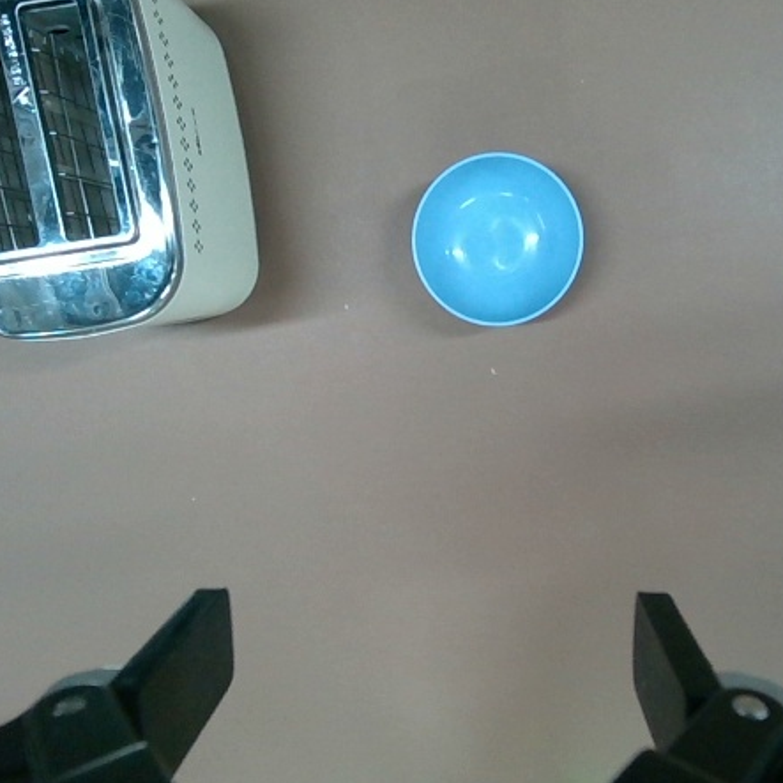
**What move in the plane at right angles to the fingers makes the tool tip face the toaster head-on, in mm?**
Jog 251 millimeters to the left and 205 millimeters up.

**What's the remaining forward stroke to the toaster, in mm?**
292 millimeters along the approach axis.

**Compute the distance along the gripper's forward axis from the finger tips to the blue bowl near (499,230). Use mm.**
422 millimeters ahead.

**Would you need to slide right to line up with the blue bowl?**
Yep.

